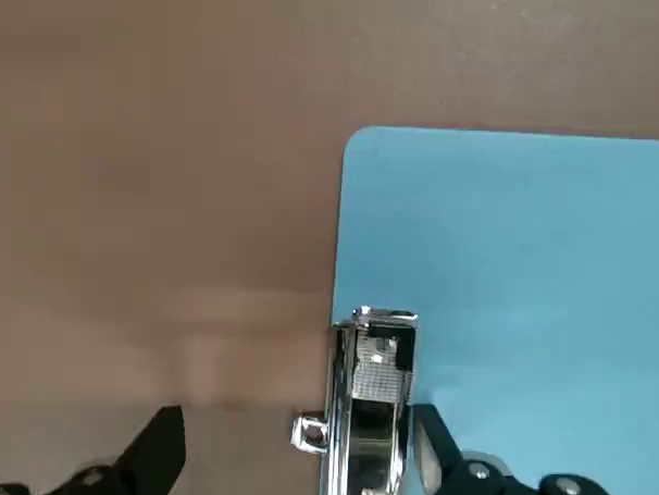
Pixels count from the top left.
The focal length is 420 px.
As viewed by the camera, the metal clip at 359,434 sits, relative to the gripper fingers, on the right.
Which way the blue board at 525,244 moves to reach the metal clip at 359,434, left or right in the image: left.
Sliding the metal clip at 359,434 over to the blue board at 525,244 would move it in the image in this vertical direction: up.
